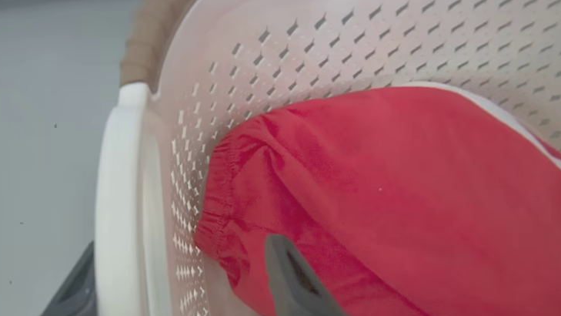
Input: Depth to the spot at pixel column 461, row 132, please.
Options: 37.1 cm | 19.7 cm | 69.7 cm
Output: 19.7 cm
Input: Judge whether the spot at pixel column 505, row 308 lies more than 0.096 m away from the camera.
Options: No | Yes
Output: Yes
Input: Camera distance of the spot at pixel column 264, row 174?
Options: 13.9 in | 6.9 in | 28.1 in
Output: 6.9 in
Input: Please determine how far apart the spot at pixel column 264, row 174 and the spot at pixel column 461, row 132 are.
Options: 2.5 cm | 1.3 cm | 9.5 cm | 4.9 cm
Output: 9.5 cm
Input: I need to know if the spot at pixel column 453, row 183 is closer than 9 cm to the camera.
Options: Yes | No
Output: No
